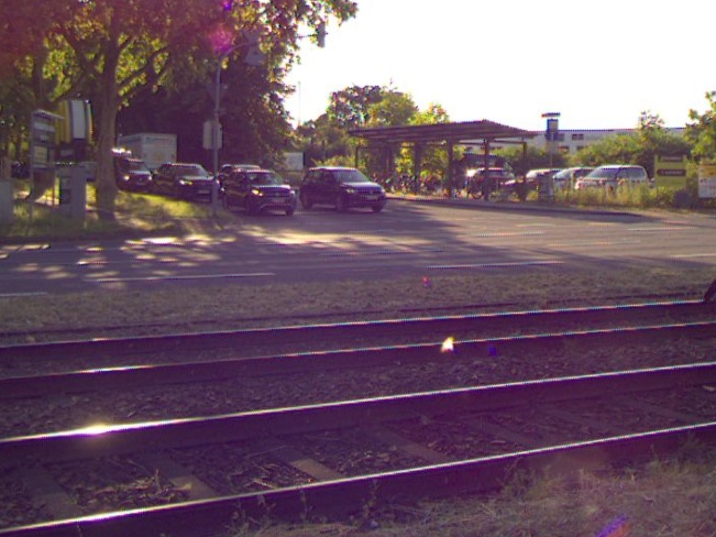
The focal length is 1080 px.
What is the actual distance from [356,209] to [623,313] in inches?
1008

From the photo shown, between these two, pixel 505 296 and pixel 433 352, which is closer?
pixel 433 352

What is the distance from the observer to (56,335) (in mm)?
9271

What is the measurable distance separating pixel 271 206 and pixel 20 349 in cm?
2941

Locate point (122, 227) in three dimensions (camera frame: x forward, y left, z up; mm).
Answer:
(28321, 6166, 1041)

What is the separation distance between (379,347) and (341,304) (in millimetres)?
2387

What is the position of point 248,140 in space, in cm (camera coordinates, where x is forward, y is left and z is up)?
(7774, 795, 891)

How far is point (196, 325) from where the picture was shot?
9996mm

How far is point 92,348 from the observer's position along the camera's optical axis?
9.34 m

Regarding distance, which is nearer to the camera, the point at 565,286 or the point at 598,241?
the point at 565,286

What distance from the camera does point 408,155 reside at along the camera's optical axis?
6045 centimetres

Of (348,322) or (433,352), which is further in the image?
(348,322)

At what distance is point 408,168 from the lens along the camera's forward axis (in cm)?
5659

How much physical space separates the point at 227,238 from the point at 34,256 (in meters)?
6.10

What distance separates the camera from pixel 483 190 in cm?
4866

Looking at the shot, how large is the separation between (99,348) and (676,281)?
26.5 feet

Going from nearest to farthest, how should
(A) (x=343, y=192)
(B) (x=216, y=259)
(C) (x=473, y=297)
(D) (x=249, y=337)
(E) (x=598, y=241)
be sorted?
(D) (x=249, y=337), (C) (x=473, y=297), (B) (x=216, y=259), (E) (x=598, y=241), (A) (x=343, y=192)

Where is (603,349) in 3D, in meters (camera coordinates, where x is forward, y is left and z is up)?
(9.31, -2.08, -0.65)

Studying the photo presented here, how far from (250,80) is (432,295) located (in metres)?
65.1

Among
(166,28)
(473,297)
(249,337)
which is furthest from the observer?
(166,28)

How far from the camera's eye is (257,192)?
38.5 m

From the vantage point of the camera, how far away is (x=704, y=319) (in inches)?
442

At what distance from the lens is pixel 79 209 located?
30.8 meters
